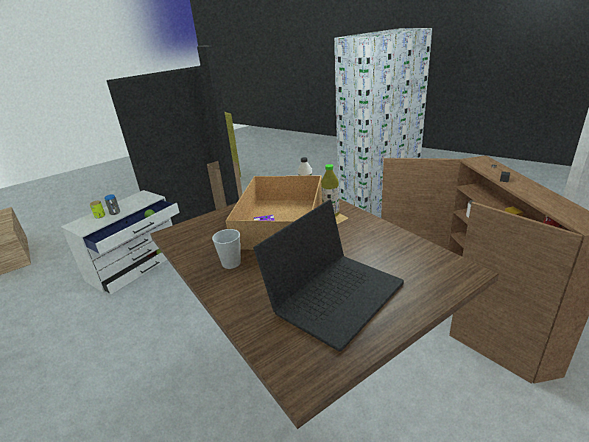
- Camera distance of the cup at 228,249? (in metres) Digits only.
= 1.24
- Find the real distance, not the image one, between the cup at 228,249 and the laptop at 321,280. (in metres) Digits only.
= 0.32
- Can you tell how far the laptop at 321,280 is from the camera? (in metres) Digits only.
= 1.17
